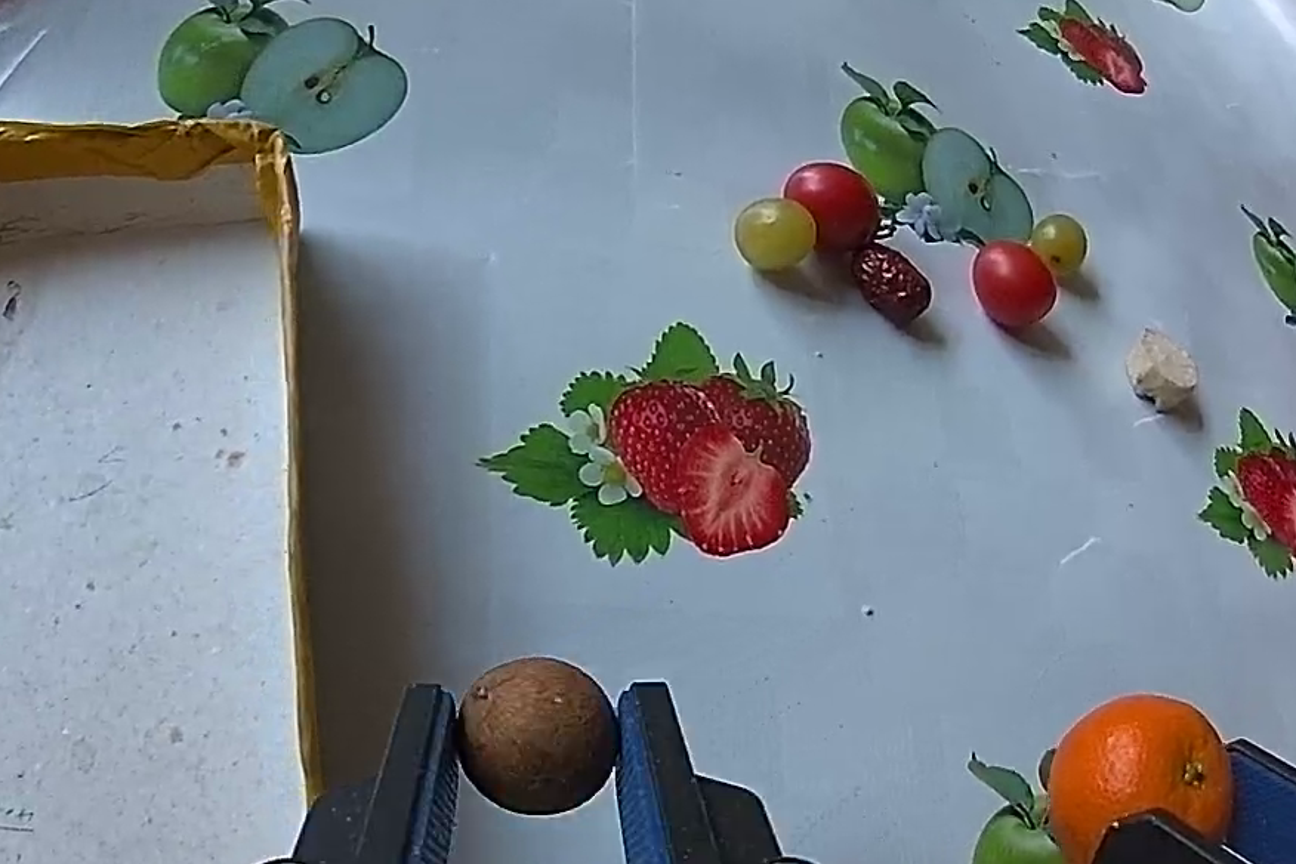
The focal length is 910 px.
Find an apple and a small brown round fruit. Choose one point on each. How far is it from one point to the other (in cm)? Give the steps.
Apple: pixel (326, 83), depth: about 28.9 cm
Small brown round fruit: pixel (540, 731), depth: about 11.0 cm
Gap across the image: about 18.2 cm
Depth gap = 28.9 - 11.0 = 17.9 cm
Straight-line distance = sqrt(gap across the image^2 + depth gap^2) = sqrt(18.2^2 + 17.9^2) = 25.5 cm
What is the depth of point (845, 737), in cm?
21.6
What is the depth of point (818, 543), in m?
0.24
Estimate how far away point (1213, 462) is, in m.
0.28
